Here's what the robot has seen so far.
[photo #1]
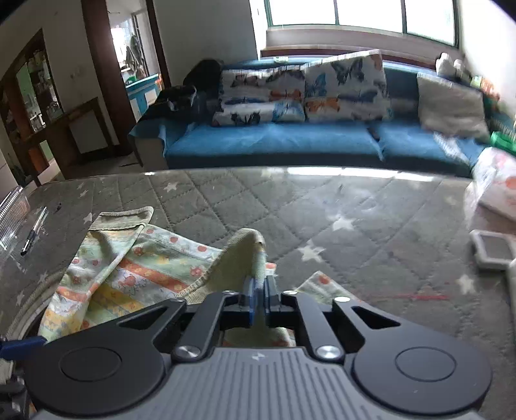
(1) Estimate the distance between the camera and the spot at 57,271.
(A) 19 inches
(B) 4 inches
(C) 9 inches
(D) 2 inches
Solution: (C)
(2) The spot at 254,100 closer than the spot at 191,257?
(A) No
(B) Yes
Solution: (A)
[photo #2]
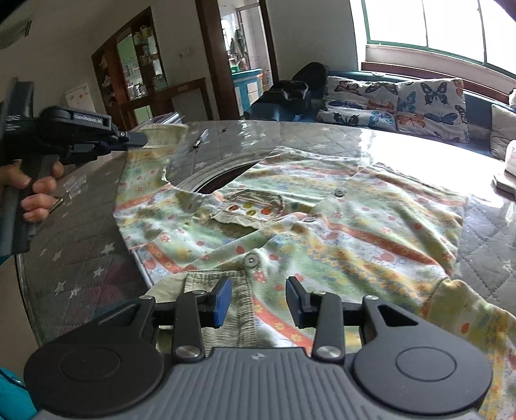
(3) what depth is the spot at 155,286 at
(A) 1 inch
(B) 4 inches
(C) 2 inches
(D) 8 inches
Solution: (D)
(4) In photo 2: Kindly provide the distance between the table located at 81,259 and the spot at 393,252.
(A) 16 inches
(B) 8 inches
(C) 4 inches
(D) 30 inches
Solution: (A)
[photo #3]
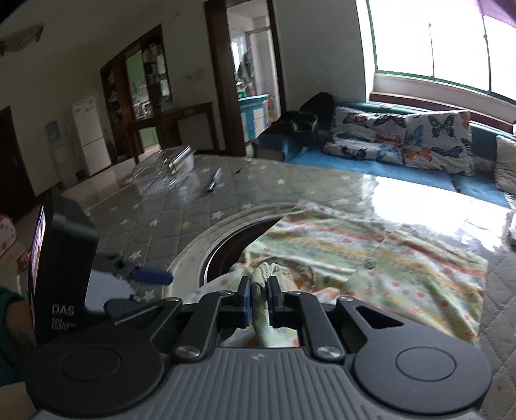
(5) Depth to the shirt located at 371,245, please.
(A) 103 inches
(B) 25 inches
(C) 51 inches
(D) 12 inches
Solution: (D)
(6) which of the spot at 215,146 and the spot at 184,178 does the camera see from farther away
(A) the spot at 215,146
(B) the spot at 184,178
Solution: (A)
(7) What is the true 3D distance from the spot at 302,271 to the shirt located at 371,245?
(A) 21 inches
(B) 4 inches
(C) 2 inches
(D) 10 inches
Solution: (B)
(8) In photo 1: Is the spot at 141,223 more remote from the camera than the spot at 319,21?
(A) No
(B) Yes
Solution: (A)
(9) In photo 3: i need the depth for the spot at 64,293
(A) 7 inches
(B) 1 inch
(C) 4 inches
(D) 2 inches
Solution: (C)
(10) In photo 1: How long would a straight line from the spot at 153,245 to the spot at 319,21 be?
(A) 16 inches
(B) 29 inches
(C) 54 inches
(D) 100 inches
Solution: (D)
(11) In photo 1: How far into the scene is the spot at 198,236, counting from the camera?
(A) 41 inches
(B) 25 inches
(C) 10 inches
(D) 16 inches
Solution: (C)
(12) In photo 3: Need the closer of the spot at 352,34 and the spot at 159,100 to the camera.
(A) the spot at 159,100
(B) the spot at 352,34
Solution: (B)
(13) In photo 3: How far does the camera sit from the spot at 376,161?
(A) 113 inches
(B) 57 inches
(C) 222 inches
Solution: (B)
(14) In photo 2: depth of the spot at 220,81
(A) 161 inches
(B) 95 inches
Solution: (B)
